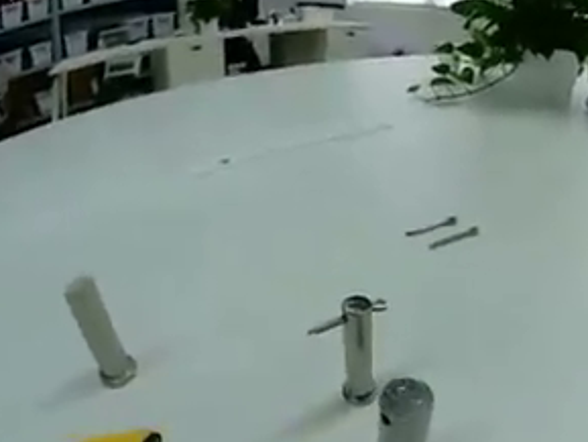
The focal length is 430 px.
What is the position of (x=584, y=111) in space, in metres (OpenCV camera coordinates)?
(0.604, -0.252, 0.746)

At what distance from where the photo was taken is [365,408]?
0.204 m

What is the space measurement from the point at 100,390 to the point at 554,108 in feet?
2.932

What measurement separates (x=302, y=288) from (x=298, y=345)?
0.183 feet

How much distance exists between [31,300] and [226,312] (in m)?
0.182

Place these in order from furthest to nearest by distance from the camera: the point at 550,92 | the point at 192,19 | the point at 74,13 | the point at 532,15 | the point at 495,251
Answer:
the point at 74,13
the point at 192,19
the point at 550,92
the point at 532,15
the point at 495,251

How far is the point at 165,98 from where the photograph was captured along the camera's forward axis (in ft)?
3.007

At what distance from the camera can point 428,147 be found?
0.532 m

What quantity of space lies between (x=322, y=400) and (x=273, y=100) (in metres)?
0.675

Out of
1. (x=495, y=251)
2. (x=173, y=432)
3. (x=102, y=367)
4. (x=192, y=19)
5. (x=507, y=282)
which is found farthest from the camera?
(x=192, y=19)

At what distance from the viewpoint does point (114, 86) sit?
4197 millimetres

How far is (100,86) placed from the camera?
4.247 meters

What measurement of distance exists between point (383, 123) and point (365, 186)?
23.3cm

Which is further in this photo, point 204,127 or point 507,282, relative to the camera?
point 204,127

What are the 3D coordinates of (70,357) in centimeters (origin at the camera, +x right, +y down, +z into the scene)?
(-15.6, 8.5, 25.3)

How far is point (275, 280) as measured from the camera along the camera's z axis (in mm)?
309

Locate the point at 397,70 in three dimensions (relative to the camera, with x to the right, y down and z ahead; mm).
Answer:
(258, -402, 1068)

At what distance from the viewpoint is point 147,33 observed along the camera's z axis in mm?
4577

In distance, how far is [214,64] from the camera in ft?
9.157

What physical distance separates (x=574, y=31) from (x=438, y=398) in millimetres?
775

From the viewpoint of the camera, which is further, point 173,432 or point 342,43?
point 342,43

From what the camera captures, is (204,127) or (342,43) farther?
(342,43)

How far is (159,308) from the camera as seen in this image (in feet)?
0.957
